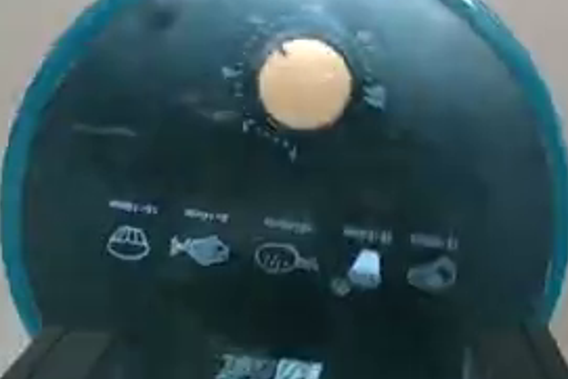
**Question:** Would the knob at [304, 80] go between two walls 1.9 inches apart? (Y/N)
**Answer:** Y.

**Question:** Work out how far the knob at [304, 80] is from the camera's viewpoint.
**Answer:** 0.269 meters.

